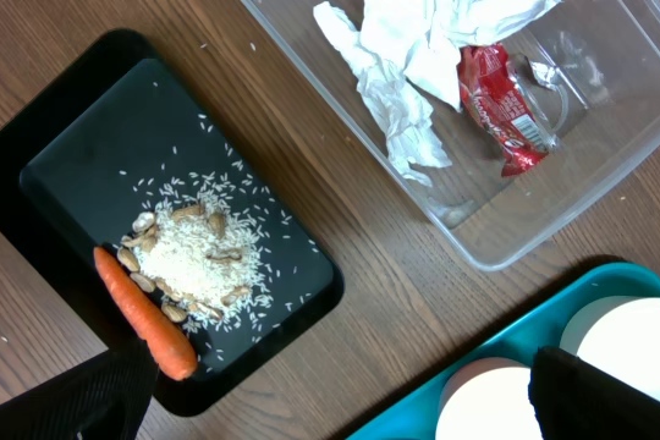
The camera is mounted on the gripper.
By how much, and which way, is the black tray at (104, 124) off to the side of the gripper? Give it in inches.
7.9 in left
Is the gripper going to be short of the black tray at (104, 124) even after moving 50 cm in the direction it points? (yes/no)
no
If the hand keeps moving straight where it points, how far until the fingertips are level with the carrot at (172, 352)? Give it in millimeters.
about 174 mm
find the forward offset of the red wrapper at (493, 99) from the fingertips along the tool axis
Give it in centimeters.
about 24.9 cm
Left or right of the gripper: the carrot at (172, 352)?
left
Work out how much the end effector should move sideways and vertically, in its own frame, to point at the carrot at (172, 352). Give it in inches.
5.6 in left, then 6.7 in down
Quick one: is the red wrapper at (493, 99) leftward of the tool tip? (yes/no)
no
